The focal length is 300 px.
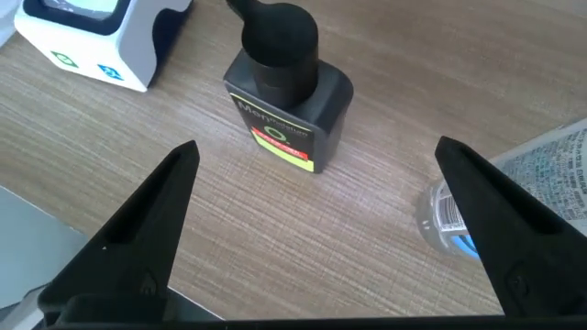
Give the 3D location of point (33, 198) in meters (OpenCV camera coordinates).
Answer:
(-0.218, 0.029, 0.249)

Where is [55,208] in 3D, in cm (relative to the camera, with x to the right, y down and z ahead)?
(-19.7, 3.7, 24.6)

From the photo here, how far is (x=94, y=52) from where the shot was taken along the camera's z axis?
0.762 feet

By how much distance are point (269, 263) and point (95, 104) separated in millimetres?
210

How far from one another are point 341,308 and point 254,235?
8.4 cm

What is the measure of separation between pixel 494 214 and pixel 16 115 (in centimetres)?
36.5

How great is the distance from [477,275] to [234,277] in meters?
0.181

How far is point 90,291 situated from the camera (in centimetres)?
6.3

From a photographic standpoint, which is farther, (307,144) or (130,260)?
(307,144)

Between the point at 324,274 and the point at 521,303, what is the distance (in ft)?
0.516

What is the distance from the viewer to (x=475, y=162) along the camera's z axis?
0.100 m

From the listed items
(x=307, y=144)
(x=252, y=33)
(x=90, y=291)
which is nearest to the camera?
(x=90, y=291)

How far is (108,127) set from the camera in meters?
0.263

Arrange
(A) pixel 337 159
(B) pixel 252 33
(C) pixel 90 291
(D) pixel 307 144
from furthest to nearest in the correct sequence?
(A) pixel 337 159 > (D) pixel 307 144 > (B) pixel 252 33 > (C) pixel 90 291

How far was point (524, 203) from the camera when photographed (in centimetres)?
8.3

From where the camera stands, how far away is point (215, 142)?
0.255 meters

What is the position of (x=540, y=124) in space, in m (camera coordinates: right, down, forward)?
(0.204, -0.032, 0.245)

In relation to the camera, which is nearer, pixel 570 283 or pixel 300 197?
pixel 570 283

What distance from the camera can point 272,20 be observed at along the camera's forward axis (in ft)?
0.415

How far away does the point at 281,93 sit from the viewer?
0.142m

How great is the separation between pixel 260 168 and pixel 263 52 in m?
0.135

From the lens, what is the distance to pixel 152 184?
0.093 metres
